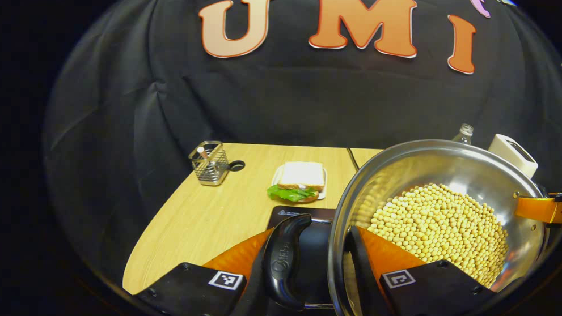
Estimate how far from the lens pixel <447, 184> is. Answer in m. Digits only. 0.167
Give the depth of pixel <444, 103> relative to the camera. Answer in m. Digits only. 0.374
is pixel <395, 73> behind pixel <181, 81> depth-wise nope
How much distance separates the camera from pixel <218, 89> in m? Digits only. 0.523
Please report the distance between the lens and pixel <364, 252>. Answer in m. Digits only. 0.086
Depth reading at pixel <404, 173> in m? Digits only. 0.171
What is the direct line distance between pixel <364, 252> and pixel <404, 173> in m? Digits only. 0.135
how far is pixel <444, 103> from pixel <218, 89> in real life
Answer in m. Digits only. 0.751
